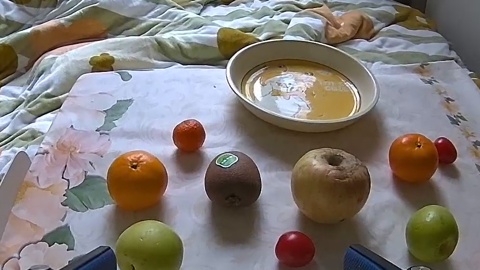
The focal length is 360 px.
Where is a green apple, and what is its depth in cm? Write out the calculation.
Pixel: (148, 249)
Edge pixels: (119, 237), (179, 268)
Apparent size = √((179 - 119)² + (268 - 237)²) = 68 px
Physical size ≈ 5.2 cm
Distance = focal length × physical size / apparent size = 360 × 5.2 / 68 = 27.5 cm
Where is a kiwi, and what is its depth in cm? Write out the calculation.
Pixel: (233, 178)
Edge pixels: (204, 178), (260, 178)
Apparent size = 260 - 204 = 56 px
Physical size ≈ 5.0 cm
Distance = focal length × physical size / apparent size = 360 × 5.0 / 56 = 32.1 cm
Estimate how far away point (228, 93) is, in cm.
46.3
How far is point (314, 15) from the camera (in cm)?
94.6
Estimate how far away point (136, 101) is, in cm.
45.1
